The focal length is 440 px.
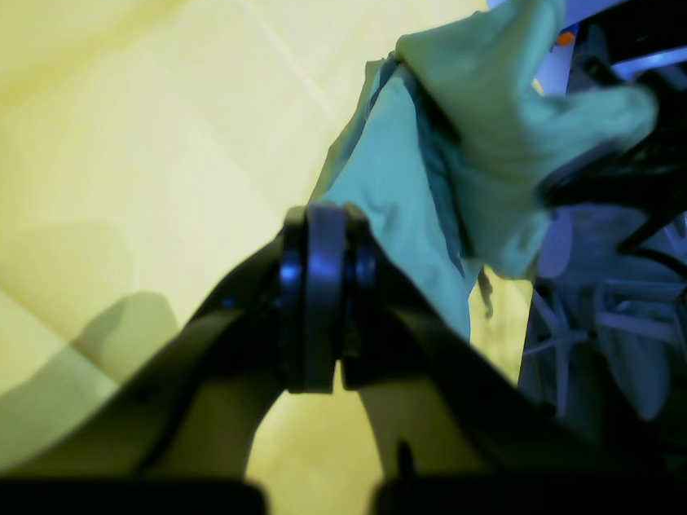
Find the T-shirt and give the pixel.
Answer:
(489,133)

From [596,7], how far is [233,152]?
0.83 metres

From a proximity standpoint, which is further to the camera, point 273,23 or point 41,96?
point 273,23

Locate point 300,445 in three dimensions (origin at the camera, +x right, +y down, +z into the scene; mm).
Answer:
(-22, 95, 221)

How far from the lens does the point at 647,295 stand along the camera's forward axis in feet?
7.25

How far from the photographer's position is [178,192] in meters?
0.21

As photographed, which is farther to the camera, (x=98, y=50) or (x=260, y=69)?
(x=260, y=69)

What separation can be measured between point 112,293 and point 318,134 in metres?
0.17

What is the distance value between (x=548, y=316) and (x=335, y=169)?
101.93 inches

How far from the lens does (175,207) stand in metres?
0.21

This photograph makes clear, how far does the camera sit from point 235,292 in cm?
9.0

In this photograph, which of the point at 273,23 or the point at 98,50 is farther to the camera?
the point at 273,23

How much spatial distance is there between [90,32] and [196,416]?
207 mm

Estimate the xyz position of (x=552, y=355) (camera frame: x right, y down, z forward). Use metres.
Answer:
(1.165, 0.550, 2.547)

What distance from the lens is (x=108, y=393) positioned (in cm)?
16.4

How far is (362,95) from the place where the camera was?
34.8cm

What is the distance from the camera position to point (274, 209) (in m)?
0.25

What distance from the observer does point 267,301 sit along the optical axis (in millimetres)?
90
